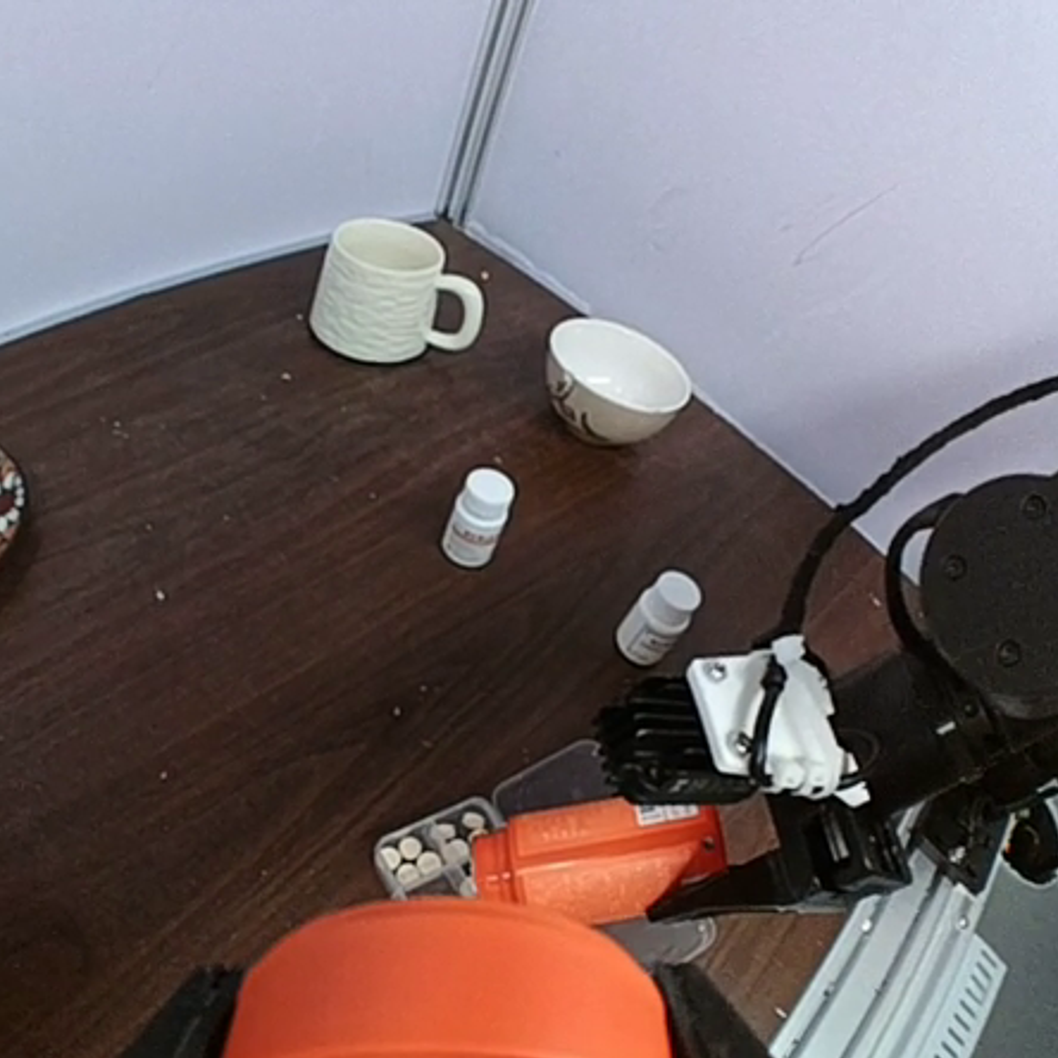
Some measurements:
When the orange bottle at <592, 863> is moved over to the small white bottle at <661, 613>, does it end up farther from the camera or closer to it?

farther

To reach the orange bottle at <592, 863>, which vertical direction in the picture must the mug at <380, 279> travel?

down

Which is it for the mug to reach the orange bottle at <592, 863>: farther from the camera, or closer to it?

closer

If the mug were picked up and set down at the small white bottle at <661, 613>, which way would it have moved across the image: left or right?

right

